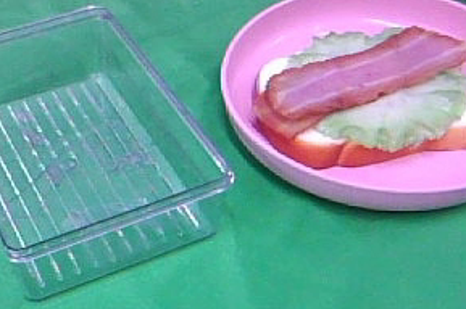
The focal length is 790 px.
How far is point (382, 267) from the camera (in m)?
0.45
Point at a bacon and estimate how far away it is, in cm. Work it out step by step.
Position in the image: (303, 94)
Edges: (259, 115), (448, 36)
Apparent span = √((448 − 259)² + (115 − 36)²) = 205 px
Actual span ≈ 13.9 cm
Depth = focal length × actual span / apparent span = 790 × 13.9 / 205 = 53.6 cm
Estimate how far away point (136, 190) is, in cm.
49.7
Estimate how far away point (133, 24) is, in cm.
61.2
